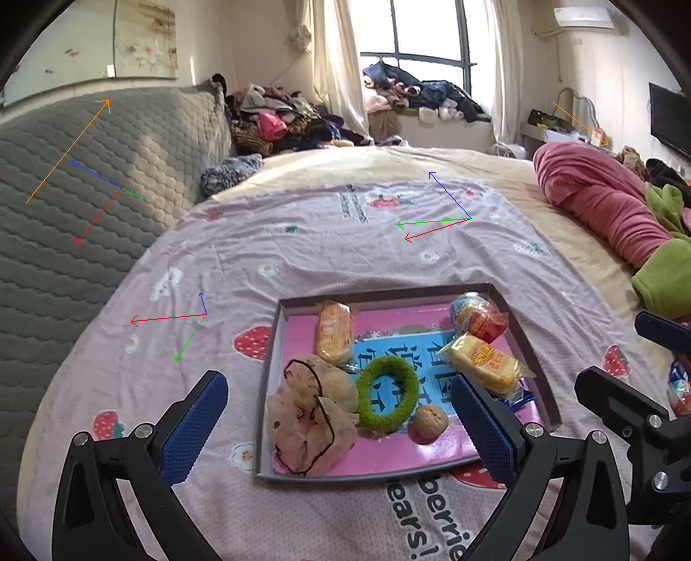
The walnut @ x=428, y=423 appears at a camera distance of 8.5 inches.
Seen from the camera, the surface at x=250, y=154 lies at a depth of 54.2 inches.
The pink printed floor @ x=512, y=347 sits 11.2 inches from the camera.
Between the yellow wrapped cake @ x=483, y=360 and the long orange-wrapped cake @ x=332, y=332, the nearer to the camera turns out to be the yellow wrapped cake.
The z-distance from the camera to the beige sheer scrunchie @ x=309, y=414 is 8.6 inches.
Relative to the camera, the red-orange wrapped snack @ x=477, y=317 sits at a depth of 10.9 inches.
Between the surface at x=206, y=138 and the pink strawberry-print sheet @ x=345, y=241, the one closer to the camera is the pink strawberry-print sheet @ x=345, y=241.
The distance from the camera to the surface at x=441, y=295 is 13.9 inches.
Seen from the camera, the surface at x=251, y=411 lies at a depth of 10.4 inches.
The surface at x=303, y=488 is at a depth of 7.8 inches.
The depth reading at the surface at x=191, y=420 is 3.0 inches.
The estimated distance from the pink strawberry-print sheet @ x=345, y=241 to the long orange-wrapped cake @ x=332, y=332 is 9.0 inches.
